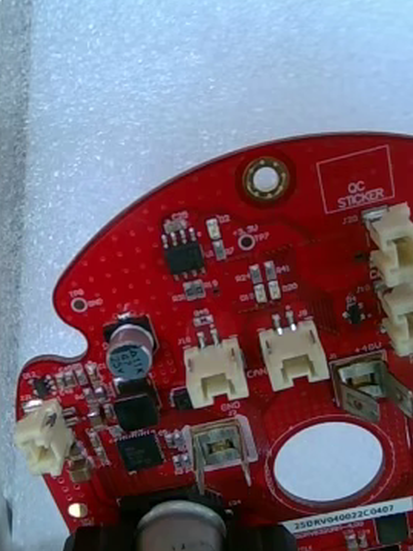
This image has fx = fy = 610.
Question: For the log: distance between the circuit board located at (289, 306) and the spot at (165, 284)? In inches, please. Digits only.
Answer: 0.9

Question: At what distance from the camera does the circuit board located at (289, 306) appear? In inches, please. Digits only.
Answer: 4.3

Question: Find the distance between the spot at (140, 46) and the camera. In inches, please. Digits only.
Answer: 4.3

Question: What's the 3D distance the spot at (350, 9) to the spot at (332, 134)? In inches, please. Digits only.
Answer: 0.9

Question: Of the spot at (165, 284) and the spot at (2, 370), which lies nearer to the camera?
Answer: spot at (165, 284)

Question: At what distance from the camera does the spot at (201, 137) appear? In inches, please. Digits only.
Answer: 4.6

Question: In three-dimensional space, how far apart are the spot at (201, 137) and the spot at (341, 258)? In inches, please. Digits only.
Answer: 1.4

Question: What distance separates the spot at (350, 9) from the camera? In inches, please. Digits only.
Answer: 4.4

